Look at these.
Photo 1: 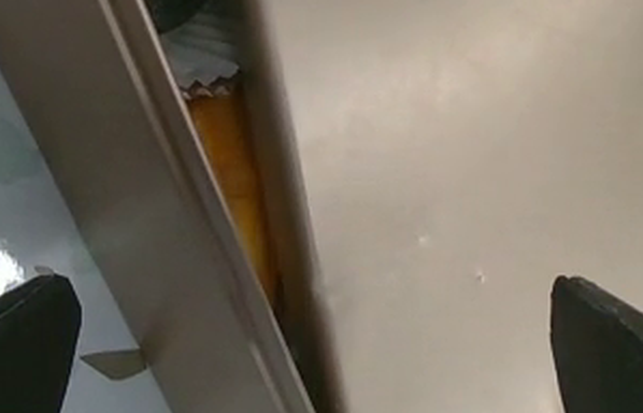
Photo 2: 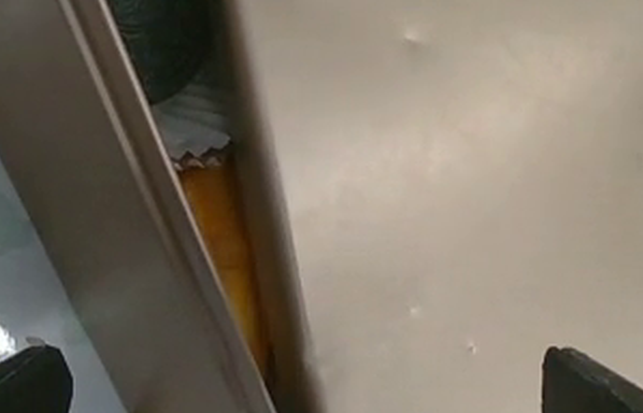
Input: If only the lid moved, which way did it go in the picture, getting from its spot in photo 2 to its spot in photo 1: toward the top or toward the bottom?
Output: Toward the top.
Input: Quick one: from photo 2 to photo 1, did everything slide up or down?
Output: Up.
